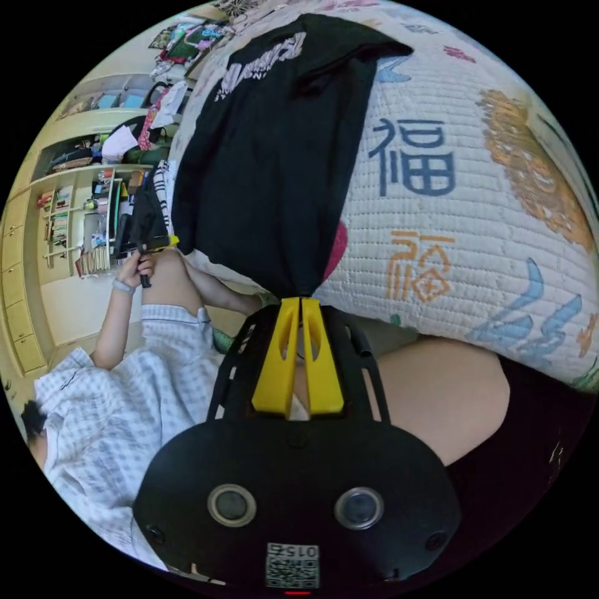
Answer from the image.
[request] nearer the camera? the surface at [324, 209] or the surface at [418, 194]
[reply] the surface at [418, 194]
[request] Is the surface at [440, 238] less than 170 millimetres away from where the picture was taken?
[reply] yes
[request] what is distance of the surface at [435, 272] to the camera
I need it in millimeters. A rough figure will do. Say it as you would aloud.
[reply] one hundred seven millimetres
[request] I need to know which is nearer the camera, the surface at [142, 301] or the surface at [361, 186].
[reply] the surface at [361, 186]
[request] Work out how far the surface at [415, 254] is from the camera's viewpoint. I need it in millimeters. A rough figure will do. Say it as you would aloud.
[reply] one hundred thirteen millimetres
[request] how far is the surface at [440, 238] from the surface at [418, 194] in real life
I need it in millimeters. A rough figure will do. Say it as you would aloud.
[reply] thirty-eight millimetres
